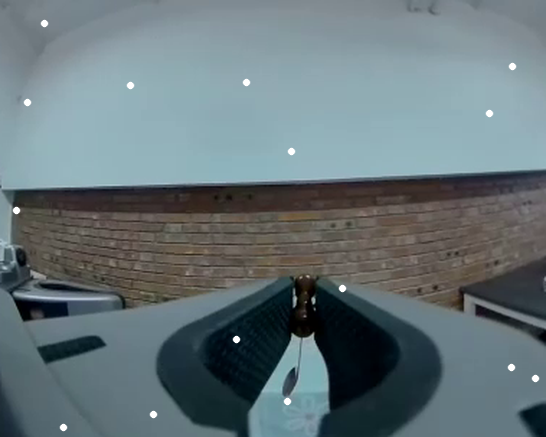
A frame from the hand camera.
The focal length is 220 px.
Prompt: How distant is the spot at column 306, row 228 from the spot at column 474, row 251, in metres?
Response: 1.049

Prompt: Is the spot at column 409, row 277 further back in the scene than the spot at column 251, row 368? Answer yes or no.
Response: yes

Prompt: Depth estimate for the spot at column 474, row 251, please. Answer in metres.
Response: 1.002

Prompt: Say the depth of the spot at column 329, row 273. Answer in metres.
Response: 1.120

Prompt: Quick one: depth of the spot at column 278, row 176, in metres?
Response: 1.029

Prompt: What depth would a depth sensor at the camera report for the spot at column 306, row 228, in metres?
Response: 1.143

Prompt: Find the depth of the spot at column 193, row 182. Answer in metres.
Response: 1.081

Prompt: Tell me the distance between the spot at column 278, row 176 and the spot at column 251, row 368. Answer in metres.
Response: 0.986

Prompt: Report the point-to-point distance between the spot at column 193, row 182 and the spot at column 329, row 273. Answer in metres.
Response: 0.837

